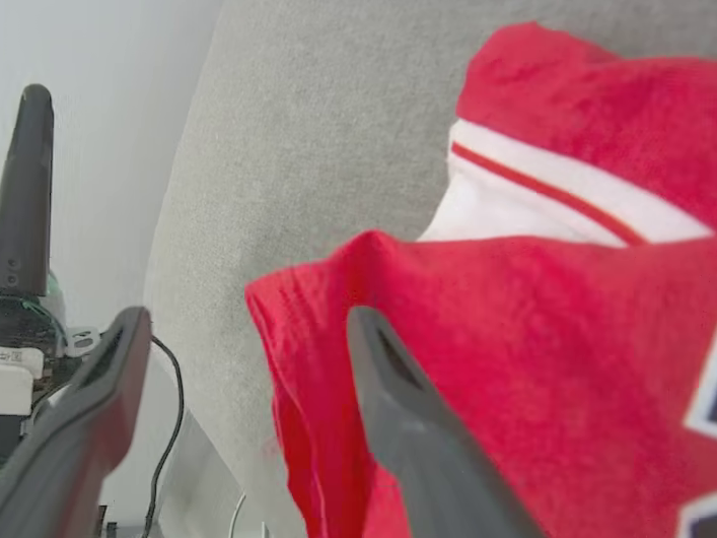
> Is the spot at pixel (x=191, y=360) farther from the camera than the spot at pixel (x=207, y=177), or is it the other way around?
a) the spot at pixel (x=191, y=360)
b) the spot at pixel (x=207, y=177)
b
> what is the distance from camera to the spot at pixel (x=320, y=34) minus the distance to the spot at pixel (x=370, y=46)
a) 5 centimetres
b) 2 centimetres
a
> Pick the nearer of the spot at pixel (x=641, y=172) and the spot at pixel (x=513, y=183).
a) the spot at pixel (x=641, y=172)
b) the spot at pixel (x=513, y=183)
a
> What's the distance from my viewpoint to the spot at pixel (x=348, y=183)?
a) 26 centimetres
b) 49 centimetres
a
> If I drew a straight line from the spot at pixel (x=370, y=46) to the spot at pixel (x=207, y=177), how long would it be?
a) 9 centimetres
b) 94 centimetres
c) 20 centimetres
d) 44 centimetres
c
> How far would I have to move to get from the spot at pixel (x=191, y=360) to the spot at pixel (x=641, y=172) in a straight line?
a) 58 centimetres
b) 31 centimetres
b
